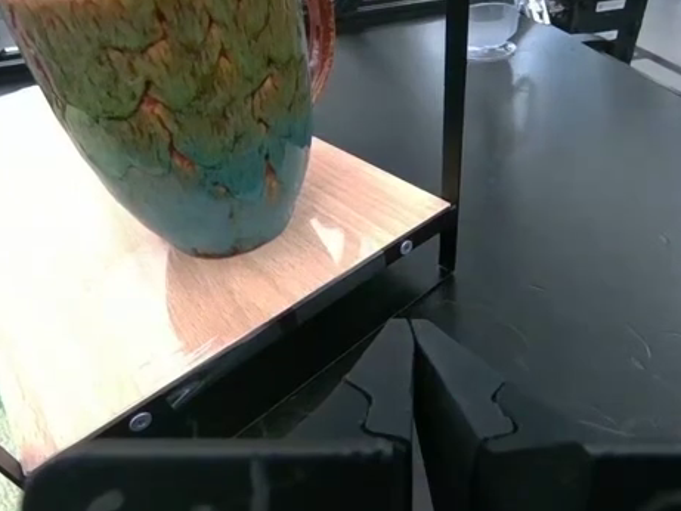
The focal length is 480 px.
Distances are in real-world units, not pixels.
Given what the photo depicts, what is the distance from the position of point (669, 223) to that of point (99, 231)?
319 mm

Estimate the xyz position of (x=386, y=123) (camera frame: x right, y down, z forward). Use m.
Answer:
(0.040, -0.114, 0.413)

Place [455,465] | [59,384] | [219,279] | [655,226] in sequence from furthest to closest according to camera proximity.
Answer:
[655,226] → [219,279] → [59,384] → [455,465]

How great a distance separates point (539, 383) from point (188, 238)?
0.541 feet

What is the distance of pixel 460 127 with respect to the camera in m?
0.211

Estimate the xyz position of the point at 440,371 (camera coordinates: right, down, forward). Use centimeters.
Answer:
(1.6, 1.9, 7.7)

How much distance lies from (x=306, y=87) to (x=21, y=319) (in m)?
0.154

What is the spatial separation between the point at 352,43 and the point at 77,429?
1.782 ft

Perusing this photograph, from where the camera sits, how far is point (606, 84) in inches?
16.66

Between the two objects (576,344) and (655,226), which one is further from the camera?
(655,226)

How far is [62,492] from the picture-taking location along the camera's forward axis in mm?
36

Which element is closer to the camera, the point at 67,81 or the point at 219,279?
the point at 67,81

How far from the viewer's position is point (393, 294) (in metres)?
0.256

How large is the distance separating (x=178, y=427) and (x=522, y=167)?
0.275 meters

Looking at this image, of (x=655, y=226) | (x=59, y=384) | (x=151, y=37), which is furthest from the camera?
(x=655, y=226)

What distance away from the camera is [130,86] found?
153 mm

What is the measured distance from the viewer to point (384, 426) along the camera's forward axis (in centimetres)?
6.0

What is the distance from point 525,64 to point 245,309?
1.384 ft

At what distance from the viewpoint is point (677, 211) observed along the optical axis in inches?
10.94

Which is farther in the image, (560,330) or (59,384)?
(560,330)

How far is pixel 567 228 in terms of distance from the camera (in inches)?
10.99

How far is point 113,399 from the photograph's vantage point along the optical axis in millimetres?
171

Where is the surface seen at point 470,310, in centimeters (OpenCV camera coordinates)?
(6.6, 2.8, 24.0)
